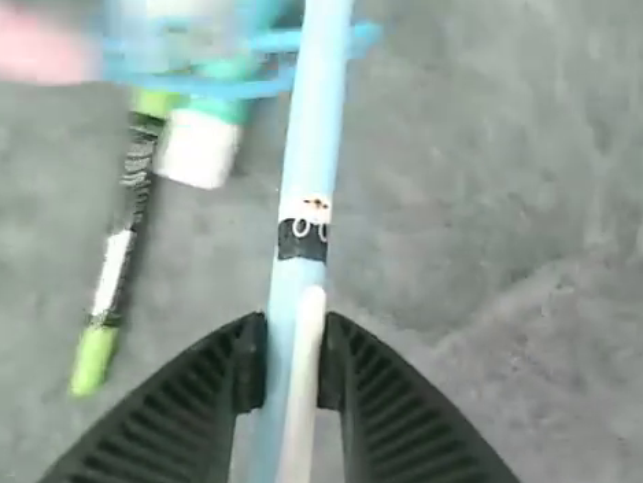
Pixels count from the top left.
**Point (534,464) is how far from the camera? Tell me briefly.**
Roughly 23.6cm.

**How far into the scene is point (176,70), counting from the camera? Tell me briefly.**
I'd say 20.1cm.

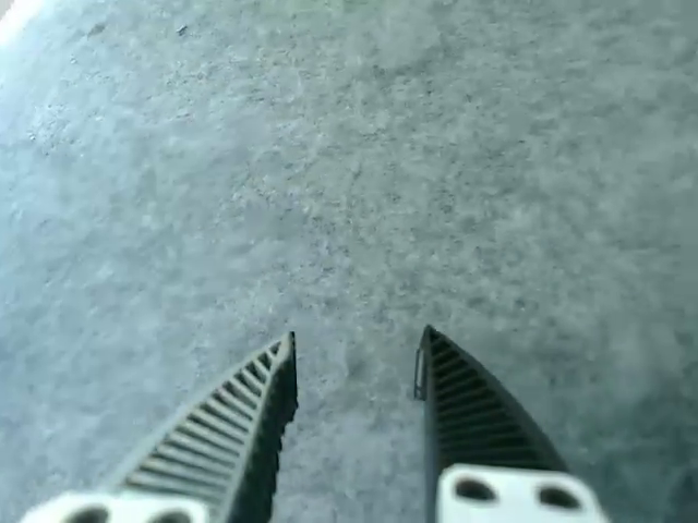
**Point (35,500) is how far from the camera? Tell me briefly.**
Roughly 17.6cm.

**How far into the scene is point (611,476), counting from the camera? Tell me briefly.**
I'd say 12.8cm.

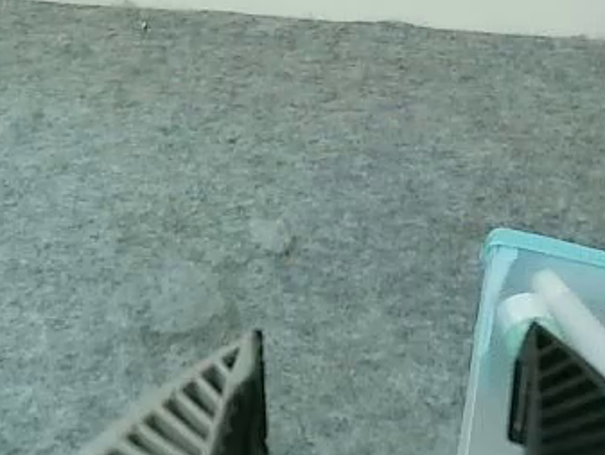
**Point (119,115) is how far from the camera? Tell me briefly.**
Roughly 36.0cm.

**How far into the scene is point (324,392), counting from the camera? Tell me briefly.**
I'd say 25.5cm.

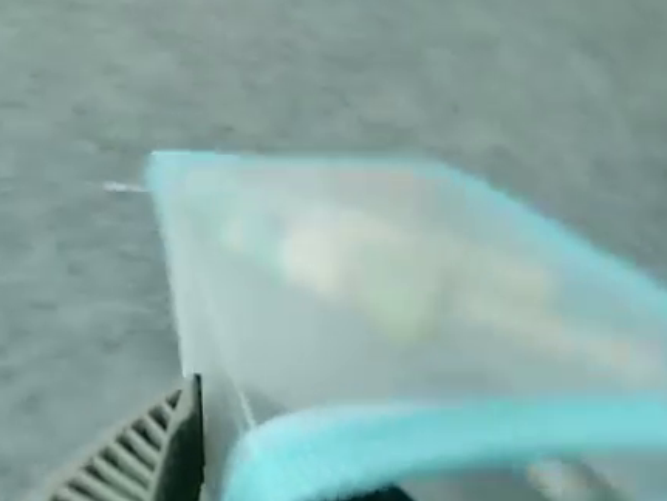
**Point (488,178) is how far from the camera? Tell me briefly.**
Roughly 27.7cm.

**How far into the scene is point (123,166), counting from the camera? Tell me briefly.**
I'd say 26.3cm.

